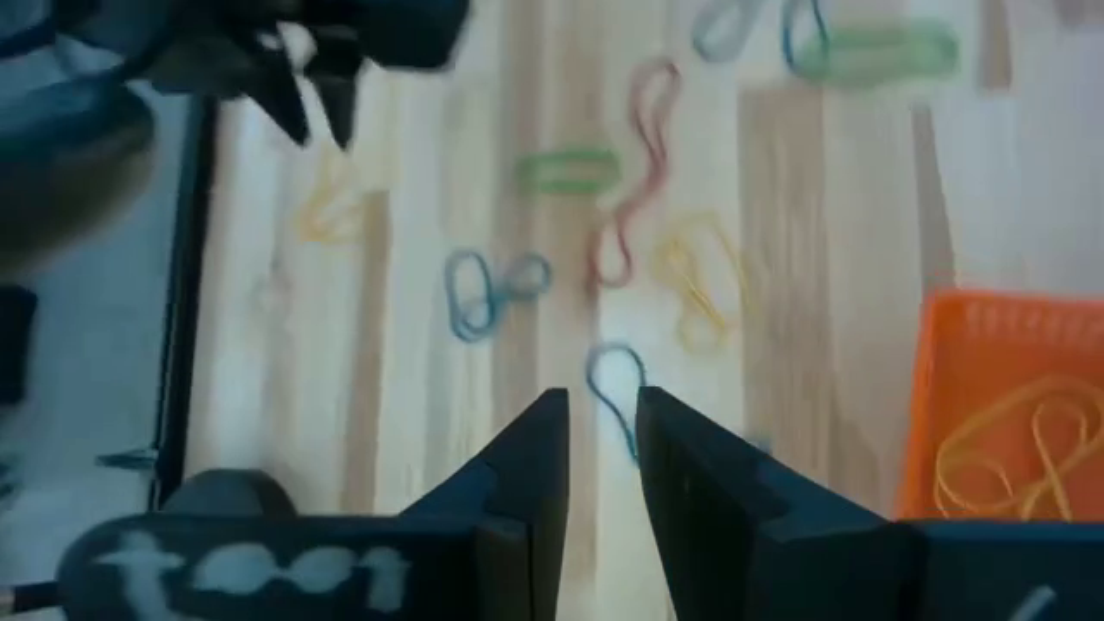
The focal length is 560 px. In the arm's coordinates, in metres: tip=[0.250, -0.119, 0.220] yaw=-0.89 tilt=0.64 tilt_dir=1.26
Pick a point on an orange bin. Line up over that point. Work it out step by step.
Orange bin: at (1006, 433)
Going straight down, the gripper lands at: (727, 413)
Gap right in the picture ≈ 0.129 m
Gap up in the picture ≈ -0.011 m
Picture right, in the arm's axes = (cos(yaw), sin(yaw)) = (cos(-0.89), sin(-0.89)) = (0.629, -0.777)
Picture up, in the arm's axes = (-sin(yaw), cos(yaw)) = (0.777, 0.629)
Move = gap right · picture right + gap up · picture up = 0.129 · (0.629, -0.777) + (-0.011) · (0.777, 0.629) = (0.073, -0.107) m
Target = tip + move = (0.250, -0.119) + (0.073, -0.107) = (0.323, -0.226) m
Length of the move = √(0.073² + (-0.107)²) = 0.130 m
Already lined up (within 0.02 m)? 0.130 ≥ 0.02, so no
